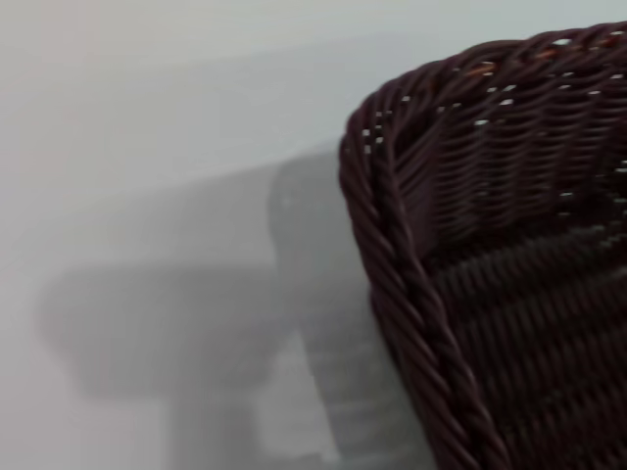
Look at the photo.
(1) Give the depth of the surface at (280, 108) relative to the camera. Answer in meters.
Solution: 0.346 m.
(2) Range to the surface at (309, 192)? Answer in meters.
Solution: 0.332 m.
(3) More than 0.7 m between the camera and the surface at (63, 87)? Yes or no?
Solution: No.
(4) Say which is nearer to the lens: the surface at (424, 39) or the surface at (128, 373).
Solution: The surface at (128, 373).
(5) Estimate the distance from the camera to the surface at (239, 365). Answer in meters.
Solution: 0.289 m.
